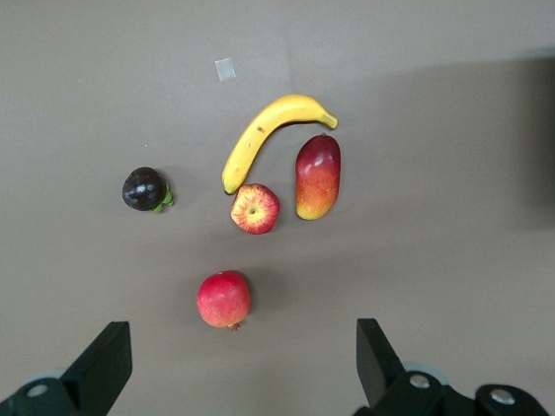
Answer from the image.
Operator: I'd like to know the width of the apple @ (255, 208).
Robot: 6.2 cm
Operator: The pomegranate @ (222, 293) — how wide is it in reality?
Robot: 7.5 cm
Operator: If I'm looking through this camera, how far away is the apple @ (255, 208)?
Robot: 52.5 cm
